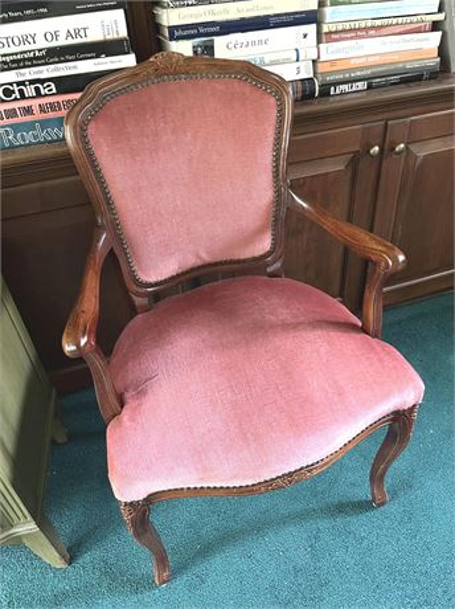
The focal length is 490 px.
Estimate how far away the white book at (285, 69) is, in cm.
112.4
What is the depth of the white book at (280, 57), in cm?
110.3
